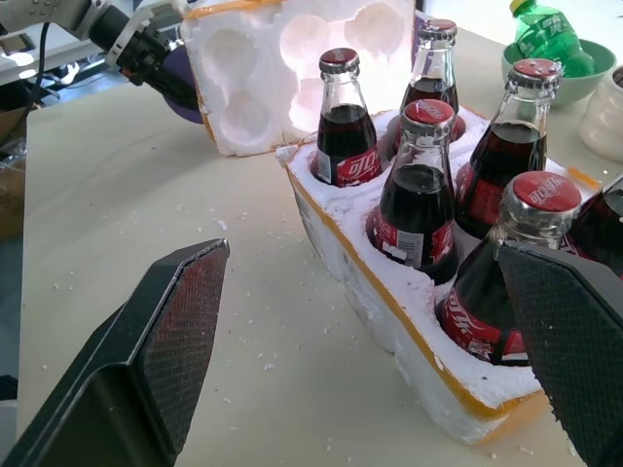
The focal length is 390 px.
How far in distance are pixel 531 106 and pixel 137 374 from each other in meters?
0.249

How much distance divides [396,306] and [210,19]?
1.130ft

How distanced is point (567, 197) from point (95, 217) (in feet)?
1.573

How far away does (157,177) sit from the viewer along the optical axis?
51.1 cm

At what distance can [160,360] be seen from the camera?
0.062 metres

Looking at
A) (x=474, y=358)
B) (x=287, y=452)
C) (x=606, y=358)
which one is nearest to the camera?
(x=606, y=358)

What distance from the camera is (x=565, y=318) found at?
7.3 cm

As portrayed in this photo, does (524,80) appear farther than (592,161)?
No

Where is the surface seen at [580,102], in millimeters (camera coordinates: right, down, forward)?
(368, -175, 510)

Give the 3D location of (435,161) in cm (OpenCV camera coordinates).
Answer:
(7.1, -4.0, 21.2)

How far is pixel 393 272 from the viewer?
0.233m

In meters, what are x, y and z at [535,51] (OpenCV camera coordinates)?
(0.316, -0.251, 0.524)

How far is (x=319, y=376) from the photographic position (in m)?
0.300

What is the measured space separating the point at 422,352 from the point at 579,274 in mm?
148

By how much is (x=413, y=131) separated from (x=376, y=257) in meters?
0.081

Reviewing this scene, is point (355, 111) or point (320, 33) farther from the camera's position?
point (320, 33)

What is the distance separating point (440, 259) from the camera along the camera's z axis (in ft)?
0.824

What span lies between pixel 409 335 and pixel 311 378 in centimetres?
11.0

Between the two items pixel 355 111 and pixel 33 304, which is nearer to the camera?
pixel 355 111

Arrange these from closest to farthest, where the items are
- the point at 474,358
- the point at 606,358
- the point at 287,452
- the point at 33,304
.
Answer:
the point at 606,358, the point at 474,358, the point at 287,452, the point at 33,304

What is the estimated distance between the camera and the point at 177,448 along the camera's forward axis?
0.220ft

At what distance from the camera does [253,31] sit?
1.332ft

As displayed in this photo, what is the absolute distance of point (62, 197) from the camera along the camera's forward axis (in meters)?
0.504
